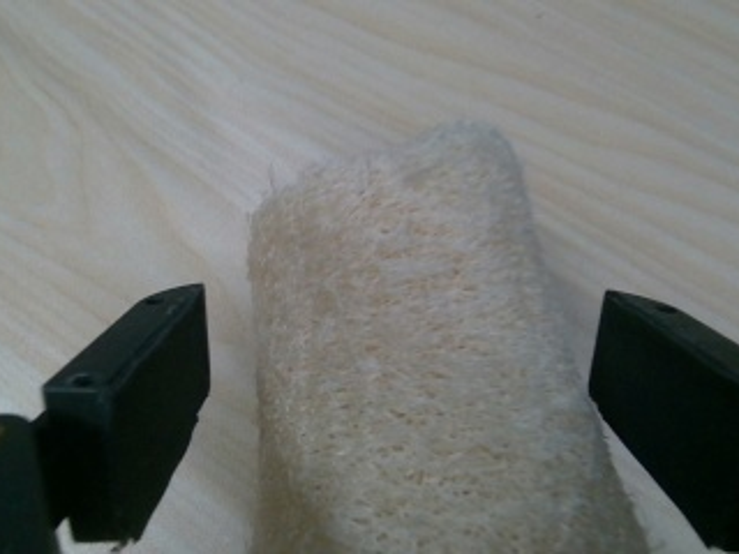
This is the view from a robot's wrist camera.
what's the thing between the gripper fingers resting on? it's resting on a light surface with a wood grain pattern.
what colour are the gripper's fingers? black
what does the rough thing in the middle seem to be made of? it seems to be made of coarse, dried plant fibres.
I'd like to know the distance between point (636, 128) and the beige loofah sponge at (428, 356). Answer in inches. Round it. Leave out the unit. 5
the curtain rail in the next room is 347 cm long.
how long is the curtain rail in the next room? the curtain rail is 347 cm long.
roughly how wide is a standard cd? about 12 cm
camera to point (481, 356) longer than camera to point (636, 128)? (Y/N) N
